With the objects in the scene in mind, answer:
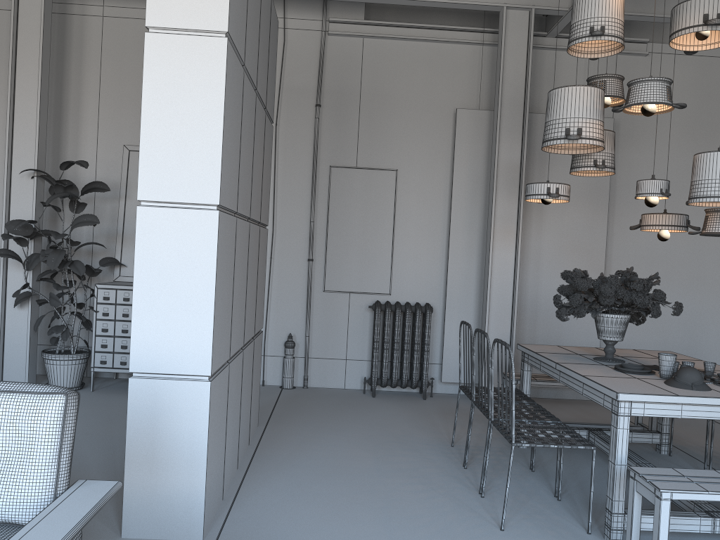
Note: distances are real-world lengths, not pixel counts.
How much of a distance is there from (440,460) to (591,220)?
11.1 ft

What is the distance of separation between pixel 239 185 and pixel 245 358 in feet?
3.96

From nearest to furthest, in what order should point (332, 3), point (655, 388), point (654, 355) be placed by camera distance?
point (655, 388) → point (654, 355) → point (332, 3)

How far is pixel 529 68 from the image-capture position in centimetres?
595

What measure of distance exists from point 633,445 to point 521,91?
11.0ft

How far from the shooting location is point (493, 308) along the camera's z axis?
6.05 metres

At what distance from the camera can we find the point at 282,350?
6613 millimetres

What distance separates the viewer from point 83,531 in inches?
119

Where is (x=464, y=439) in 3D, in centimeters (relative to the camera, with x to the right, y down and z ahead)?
(83, 135, 497)

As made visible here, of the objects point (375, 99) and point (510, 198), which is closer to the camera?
point (510, 198)

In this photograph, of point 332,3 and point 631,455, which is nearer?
point 631,455

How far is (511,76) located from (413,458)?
3730 mm

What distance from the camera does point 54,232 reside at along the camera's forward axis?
18.4ft

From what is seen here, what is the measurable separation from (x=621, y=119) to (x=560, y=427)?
13.9 feet

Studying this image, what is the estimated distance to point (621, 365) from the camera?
387 cm

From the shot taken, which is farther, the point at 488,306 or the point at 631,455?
the point at 488,306

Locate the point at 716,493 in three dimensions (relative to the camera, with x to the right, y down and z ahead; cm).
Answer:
(154, 97, 269)

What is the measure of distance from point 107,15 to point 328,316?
3896 mm

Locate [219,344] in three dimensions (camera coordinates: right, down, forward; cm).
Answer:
(-71, 38, 317)

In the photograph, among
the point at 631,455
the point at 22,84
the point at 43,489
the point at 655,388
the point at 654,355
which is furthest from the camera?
the point at 22,84

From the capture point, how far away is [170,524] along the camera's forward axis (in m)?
2.99

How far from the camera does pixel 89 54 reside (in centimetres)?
648

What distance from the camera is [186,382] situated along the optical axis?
2985mm
